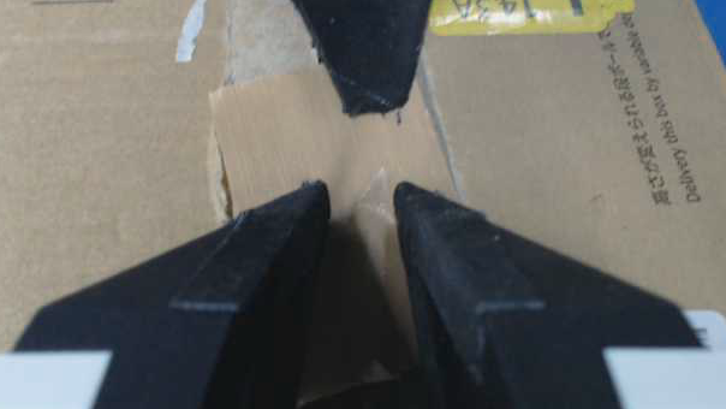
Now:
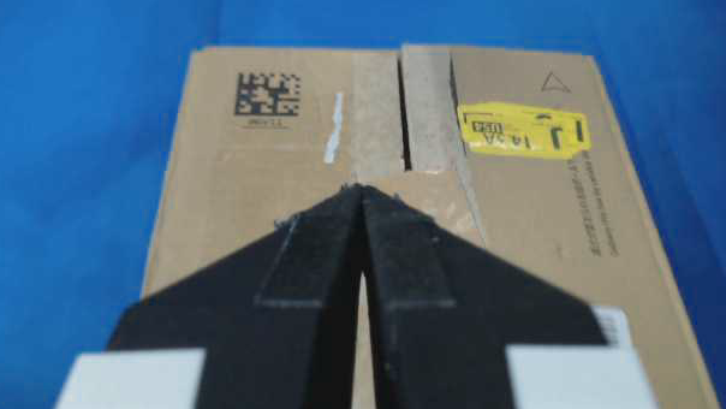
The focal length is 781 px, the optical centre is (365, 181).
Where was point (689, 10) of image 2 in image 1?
out of view
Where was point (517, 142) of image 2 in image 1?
[510, 10]
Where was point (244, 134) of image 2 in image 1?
[35, 15]
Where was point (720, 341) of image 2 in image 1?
out of view
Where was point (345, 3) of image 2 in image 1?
out of view
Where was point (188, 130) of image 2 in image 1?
out of view
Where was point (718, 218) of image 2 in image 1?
out of view
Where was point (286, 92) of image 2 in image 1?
out of view
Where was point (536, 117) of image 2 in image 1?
out of view
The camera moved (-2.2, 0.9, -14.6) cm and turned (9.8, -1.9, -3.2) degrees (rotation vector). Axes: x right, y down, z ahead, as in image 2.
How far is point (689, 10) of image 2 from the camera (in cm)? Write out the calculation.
Match in image 1: out of view, so can't triangulate
Depth: about 63.1 cm
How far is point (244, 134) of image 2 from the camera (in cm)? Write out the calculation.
Match in image 1: (35, 15)
Lens distortion: small
With the camera's turn undone = (35, 15) rotated by (-9.8, 1.9, 3.2) degrees = (78, 136)
Parallax in x = 78 - 244 = -166 px
Pixels from centre = 78 - 365 = -287 px
Depth = (focal length * move right - pixels from centre * move ahead) / parallax = (781 * (-2.2) - (-287) * (-14.6)) / (-166) = (-1718.2 - 4190.2) / (-166) = -5908.4 / (-166) = 35.6 cm
